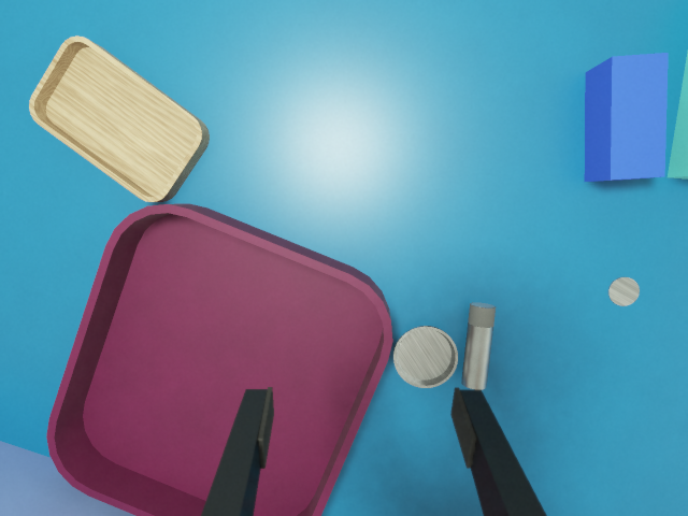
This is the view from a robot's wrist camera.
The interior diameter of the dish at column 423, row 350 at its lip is 5.0 cm.
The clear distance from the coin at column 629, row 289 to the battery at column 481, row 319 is 9.6 cm.
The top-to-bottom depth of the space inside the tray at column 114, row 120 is 1.4 cm.
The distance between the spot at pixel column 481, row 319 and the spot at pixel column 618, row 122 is 17.7 cm.
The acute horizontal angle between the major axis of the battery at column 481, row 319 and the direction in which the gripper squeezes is 86°.
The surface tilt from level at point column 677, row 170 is 90°.
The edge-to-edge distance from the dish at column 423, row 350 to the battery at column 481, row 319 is 0.5 cm.
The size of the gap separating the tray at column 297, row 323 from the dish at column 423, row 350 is 0.7 cm.
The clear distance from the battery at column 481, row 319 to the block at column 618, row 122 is 12.5 cm.
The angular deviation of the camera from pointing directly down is 8°.
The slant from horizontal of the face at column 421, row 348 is 0°.
